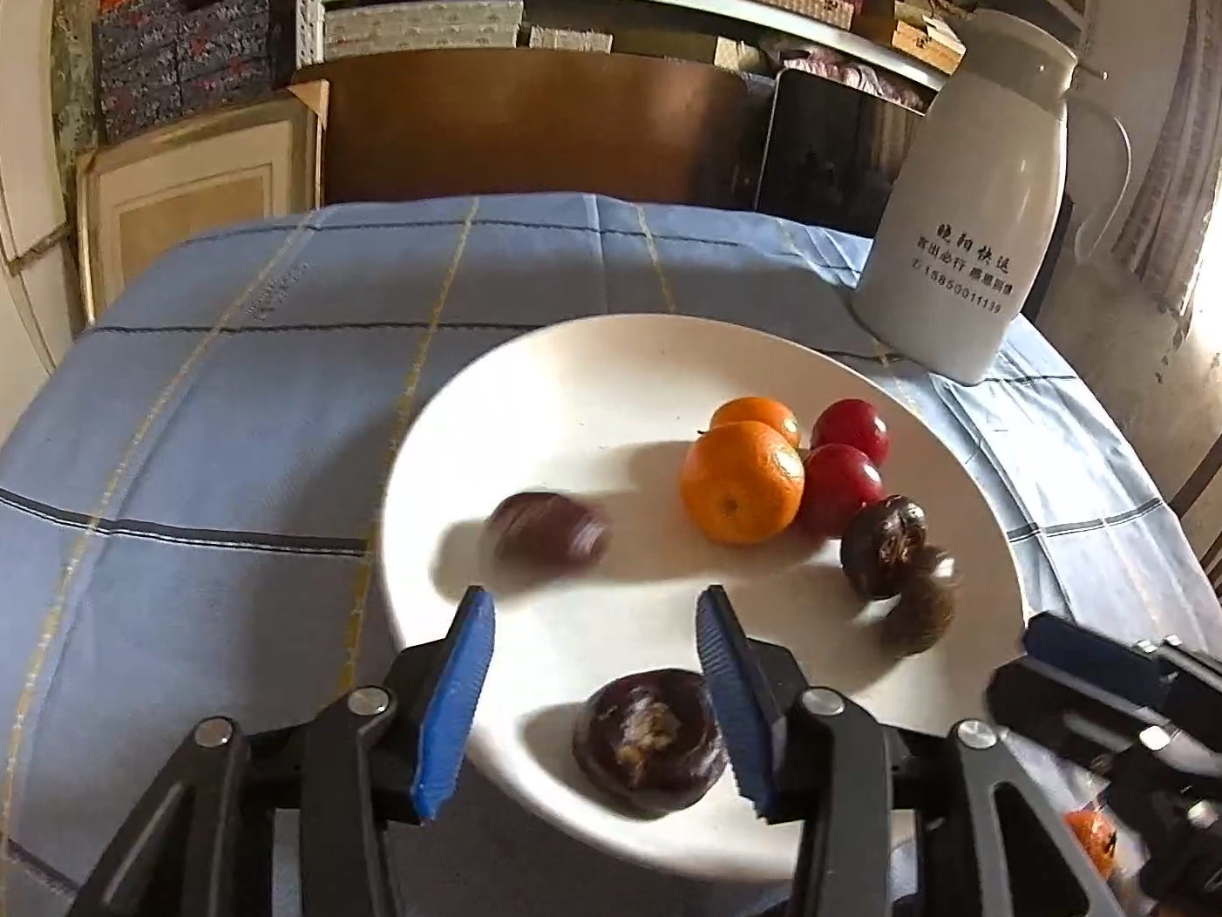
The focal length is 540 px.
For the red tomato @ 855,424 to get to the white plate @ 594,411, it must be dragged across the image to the left.
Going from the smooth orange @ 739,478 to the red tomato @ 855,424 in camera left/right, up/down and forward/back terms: 66 mm to the right, 24 mm up and 37 mm forward.
